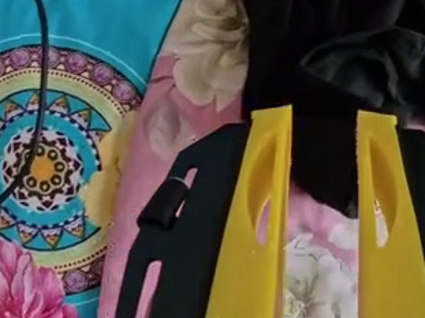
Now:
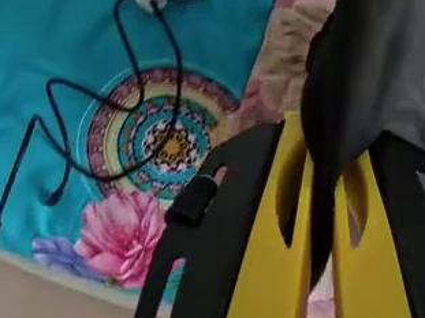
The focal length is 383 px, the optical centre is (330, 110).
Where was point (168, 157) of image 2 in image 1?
[38, 186]
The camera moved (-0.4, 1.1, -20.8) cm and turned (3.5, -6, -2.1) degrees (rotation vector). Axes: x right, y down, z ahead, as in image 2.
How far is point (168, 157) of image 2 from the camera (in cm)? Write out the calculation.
In image 1: (38, 186)
Lens distortion: too large to triangulate
Estimated depth ≈ 50.9 cm
